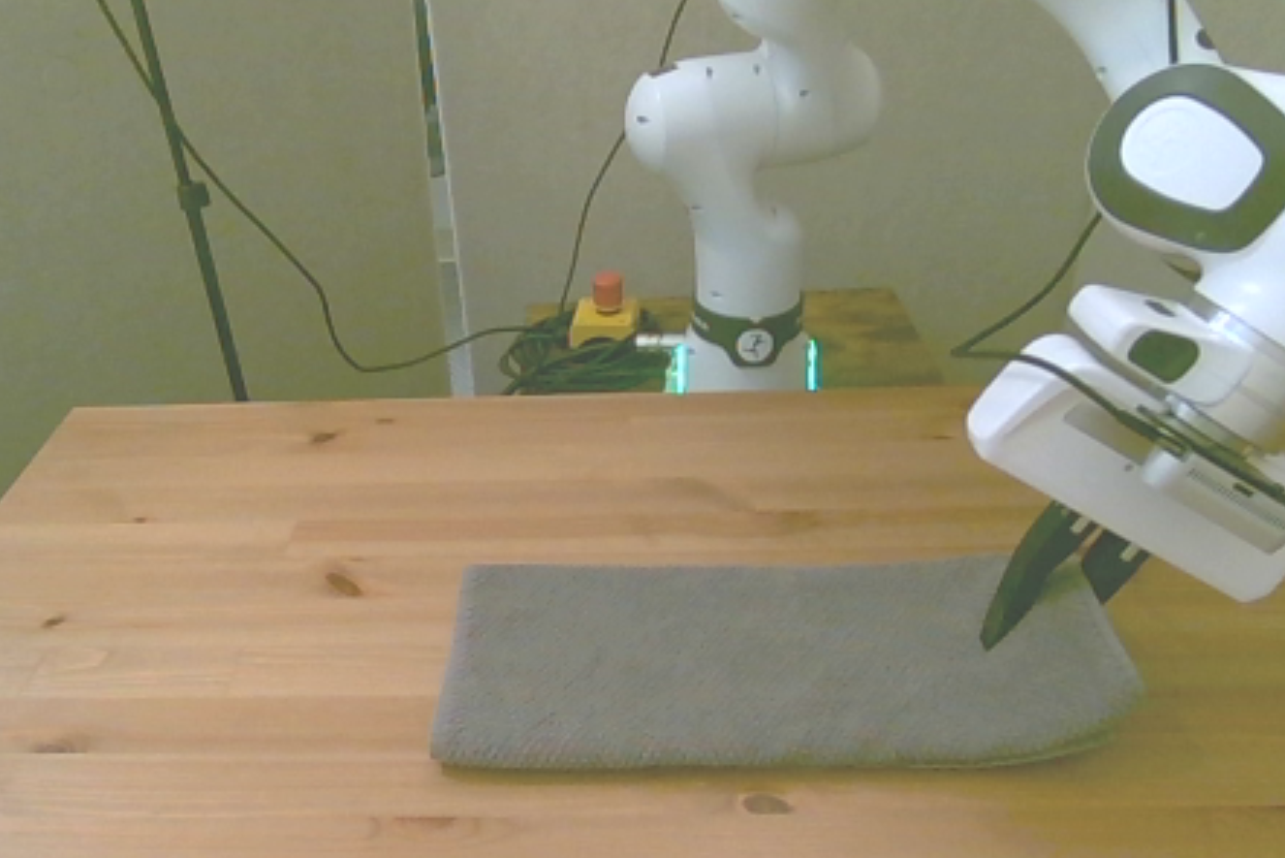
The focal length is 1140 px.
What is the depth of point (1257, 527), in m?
0.613
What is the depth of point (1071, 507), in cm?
62.1
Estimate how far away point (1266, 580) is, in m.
0.626
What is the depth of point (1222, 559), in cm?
62.2
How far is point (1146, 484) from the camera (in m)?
0.606
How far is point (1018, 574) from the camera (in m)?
0.650
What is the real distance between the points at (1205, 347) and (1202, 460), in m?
0.075
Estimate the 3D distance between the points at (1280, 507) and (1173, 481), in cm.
6.2
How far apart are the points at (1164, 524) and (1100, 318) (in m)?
0.126
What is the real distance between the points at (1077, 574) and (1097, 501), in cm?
5.6
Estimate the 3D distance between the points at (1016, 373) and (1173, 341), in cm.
7.5
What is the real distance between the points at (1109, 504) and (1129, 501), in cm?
1.0
